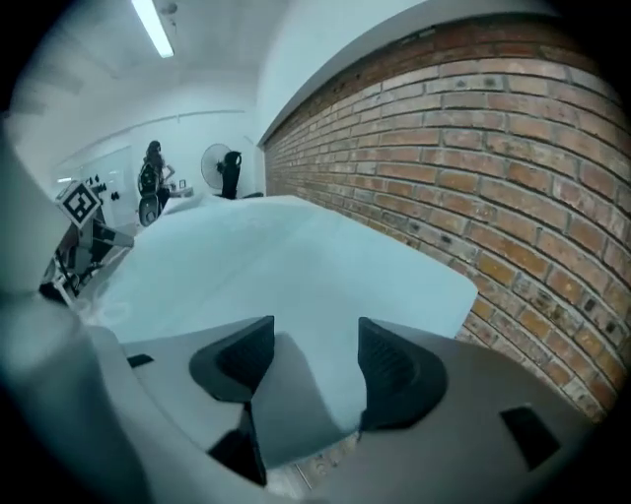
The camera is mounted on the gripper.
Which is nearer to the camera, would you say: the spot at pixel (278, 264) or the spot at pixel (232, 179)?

The spot at pixel (278, 264)

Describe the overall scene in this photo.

A gripper with two dark fingers reaches over a pale, mostly bare tabletop, seen through a wide-angle lens with dark corners. Exposed masonry runs along the right side, while a black-and-white square marker is visible on equipment at the left. In the background of the white room, there is a person with long dark hair and a round fan.

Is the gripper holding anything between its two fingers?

No, it's empty.

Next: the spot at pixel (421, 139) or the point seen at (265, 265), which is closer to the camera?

The point seen at (265, 265)

